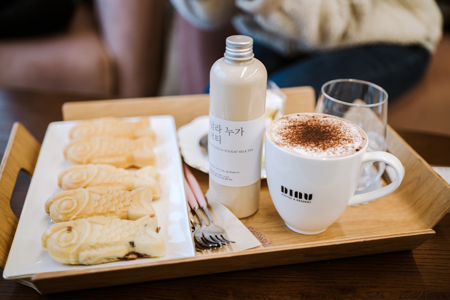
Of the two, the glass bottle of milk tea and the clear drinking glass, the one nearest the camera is the glass bottle of milk tea.
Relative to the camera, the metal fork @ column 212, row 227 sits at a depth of 0.57 m.
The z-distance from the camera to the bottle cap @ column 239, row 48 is 0.51 m.
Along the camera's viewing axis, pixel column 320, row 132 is 0.54 m out.
